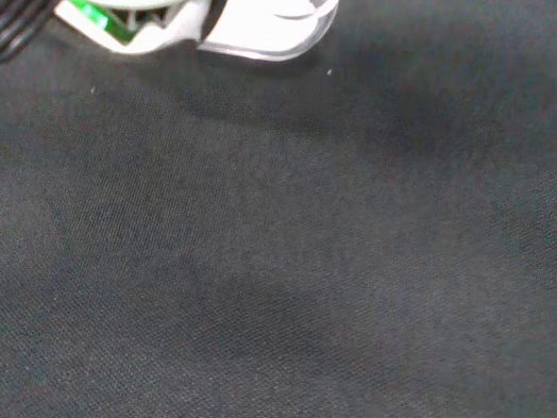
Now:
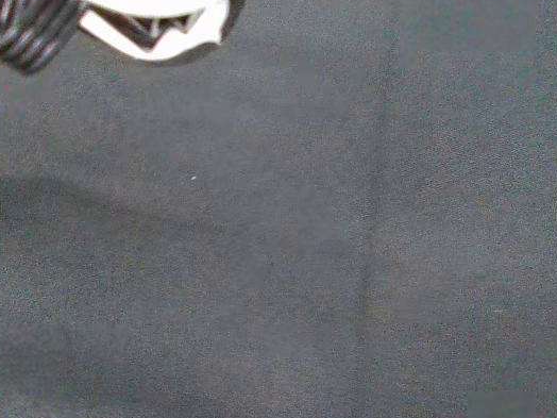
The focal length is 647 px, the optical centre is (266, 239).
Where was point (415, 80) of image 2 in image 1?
out of view
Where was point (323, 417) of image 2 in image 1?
[545, 365]
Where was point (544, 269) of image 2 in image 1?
out of view
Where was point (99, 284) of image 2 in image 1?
[225, 207]
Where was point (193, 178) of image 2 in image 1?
[332, 70]
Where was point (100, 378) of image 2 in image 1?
[237, 322]
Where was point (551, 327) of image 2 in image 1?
out of view
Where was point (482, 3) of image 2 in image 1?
out of view
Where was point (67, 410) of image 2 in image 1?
[200, 363]
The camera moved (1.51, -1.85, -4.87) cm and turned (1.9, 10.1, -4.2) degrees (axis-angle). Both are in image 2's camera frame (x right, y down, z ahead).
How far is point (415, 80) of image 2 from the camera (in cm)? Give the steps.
Same point in image 1: out of view, so can't triangulate
Depth: about 26.9 cm
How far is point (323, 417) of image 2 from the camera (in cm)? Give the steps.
Same point in image 1: (545, 365)
Lens distortion: small
Corrected for the turn = (545, 365) rotated by (-1.9, -10.1, 4.2) degrees = (410, 395)
Parallax in x = 410 - 323 = 87 px
Pixels from centre = 410 - 266 = 144 px
Depth = (focal length * move right - pixels from centre * move ahead) / parallax = (647 * 1.51 - 144 * (-4.87)) / 87 = (976.97 - (-701.28)) / 87 = 1678.25 / 87 = 19.3 cm
